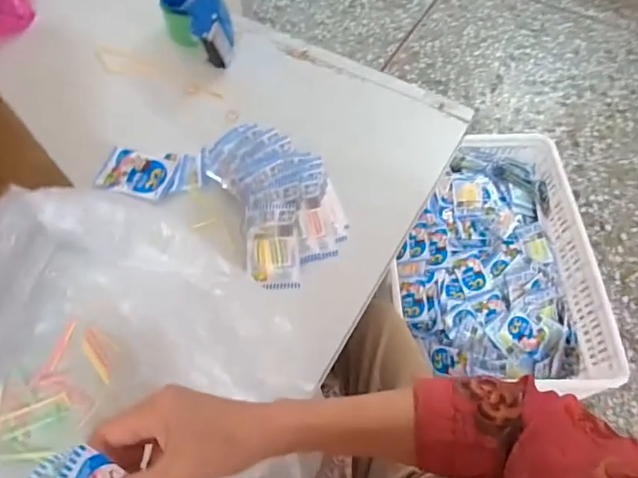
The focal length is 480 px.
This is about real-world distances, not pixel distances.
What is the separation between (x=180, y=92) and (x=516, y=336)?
80.4 centimetres

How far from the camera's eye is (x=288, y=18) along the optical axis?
1.825m

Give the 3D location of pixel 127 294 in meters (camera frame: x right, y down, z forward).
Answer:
(-0.201, 0.058, 0.506)

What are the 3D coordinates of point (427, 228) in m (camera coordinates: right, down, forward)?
(0.239, -0.023, 1.067)

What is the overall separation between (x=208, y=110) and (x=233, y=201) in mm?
187

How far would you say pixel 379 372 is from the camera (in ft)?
2.185

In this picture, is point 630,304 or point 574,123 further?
point 574,123

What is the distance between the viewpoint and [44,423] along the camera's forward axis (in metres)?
0.500

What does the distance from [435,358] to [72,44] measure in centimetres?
92.2

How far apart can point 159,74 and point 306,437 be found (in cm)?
62.3

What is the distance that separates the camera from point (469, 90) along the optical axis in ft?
5.465

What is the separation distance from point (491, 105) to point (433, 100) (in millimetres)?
1018

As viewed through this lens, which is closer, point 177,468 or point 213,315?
point 177,468

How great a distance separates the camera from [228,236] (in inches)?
24.31

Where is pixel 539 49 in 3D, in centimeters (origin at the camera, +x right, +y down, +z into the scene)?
(81.9, -70.4, 178.9)

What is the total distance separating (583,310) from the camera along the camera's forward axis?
1018 millimetres

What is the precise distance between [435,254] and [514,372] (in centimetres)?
28.9

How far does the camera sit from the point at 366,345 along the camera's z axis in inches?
26.96

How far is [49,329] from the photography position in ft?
1.779

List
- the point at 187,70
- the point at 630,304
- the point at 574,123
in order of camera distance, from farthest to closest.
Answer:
the point at 574,123 → the point at 630,304 → the point at 187,70

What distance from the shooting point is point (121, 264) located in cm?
48.1

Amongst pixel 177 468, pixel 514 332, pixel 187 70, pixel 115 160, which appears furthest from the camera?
pixel 514 332
